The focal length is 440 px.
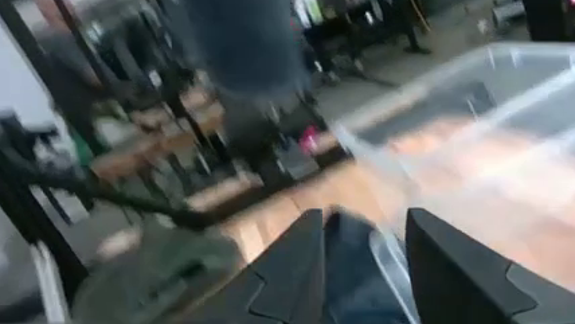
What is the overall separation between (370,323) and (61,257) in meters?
0.582

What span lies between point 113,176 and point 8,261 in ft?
8.635

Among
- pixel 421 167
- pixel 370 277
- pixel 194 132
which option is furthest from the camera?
pixel 194 132

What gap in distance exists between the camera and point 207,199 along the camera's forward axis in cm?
88.9

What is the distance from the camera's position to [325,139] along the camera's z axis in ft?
3.021

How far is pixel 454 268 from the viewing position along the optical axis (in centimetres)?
7.7

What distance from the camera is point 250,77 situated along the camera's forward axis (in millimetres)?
285

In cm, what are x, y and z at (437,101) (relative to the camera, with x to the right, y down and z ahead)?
(19.6, -7.9, 55.3)

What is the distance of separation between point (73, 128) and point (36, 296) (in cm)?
137.5

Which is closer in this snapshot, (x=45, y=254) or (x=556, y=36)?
(x=45, y=254)

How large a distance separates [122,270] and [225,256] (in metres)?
0.149

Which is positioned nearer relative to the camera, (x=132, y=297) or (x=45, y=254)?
(x=132, y=297)

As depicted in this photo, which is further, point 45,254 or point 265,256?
point 45,254

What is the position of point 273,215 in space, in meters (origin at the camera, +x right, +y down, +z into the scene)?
(-0.021, 0.089, 0.733)

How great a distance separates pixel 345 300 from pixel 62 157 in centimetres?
193.2

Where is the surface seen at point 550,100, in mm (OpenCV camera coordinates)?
(241, -57, 377)

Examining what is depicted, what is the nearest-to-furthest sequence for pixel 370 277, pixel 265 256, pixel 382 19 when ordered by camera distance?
pixel 265 256, pixel 370 277, pixel 382 19

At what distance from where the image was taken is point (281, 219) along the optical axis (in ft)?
2.311

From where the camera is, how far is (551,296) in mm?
62

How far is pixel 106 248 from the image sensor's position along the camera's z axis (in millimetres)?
886

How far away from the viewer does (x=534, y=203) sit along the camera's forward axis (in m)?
0.425

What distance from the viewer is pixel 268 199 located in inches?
31.00

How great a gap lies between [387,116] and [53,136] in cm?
194.0
